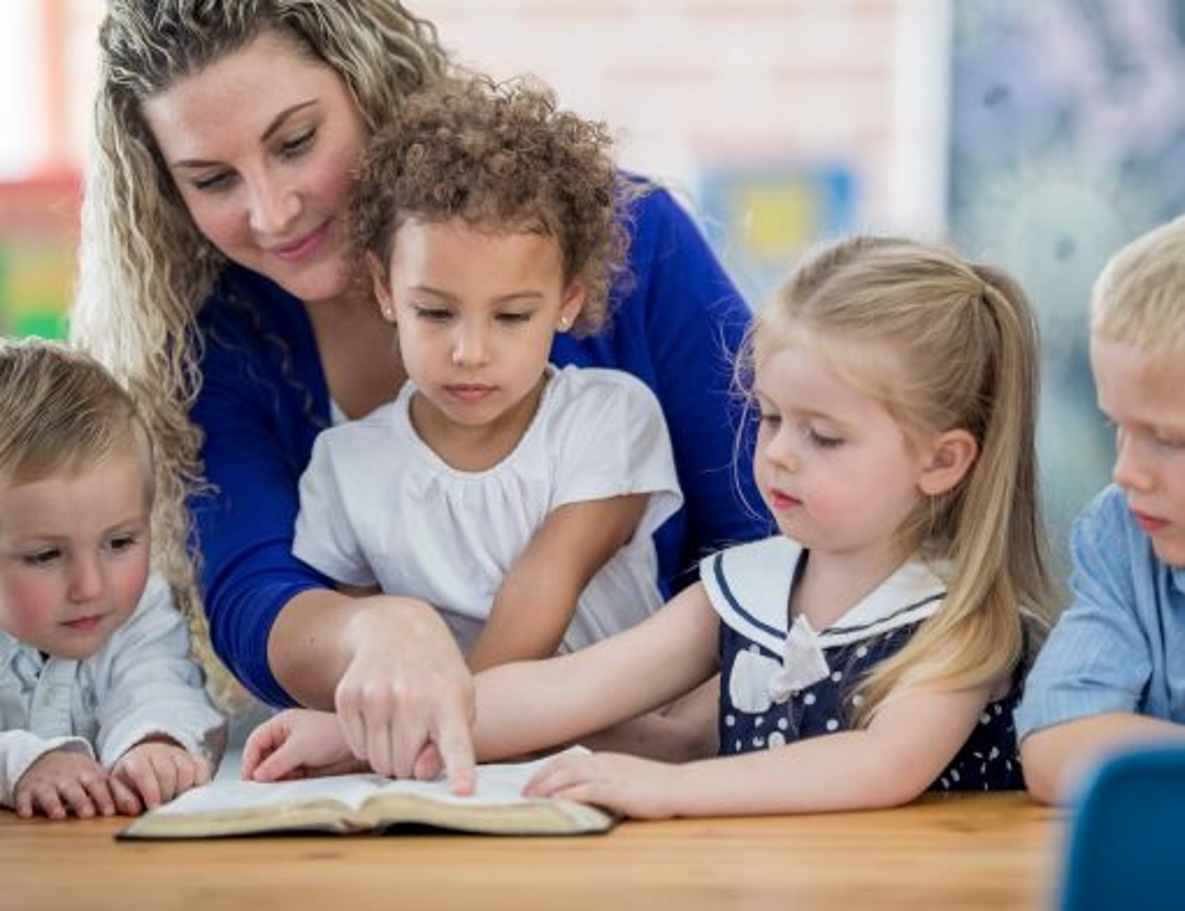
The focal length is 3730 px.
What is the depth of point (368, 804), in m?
2.093
